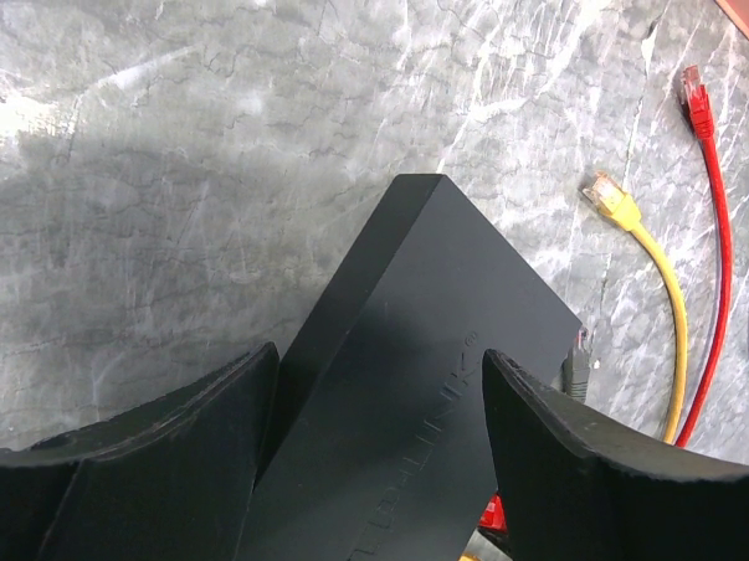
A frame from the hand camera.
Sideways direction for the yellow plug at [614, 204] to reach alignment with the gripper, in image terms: left.
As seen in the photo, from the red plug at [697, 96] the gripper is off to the left.
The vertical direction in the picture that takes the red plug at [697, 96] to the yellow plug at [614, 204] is down.
